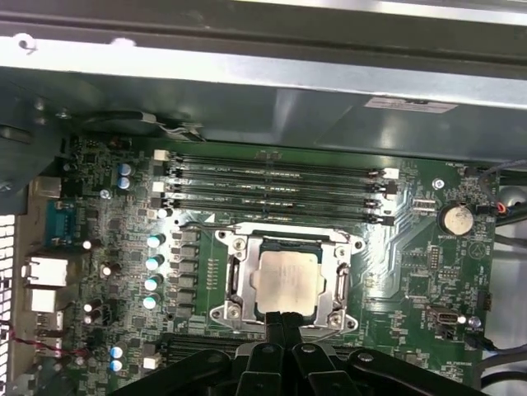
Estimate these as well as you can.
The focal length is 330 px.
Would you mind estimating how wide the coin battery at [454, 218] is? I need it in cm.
2.4

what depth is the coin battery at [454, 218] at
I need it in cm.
22.0

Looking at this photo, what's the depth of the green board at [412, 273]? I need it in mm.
227

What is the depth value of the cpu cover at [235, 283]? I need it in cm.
22.1

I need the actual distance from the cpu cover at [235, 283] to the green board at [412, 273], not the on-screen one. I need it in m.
0.123

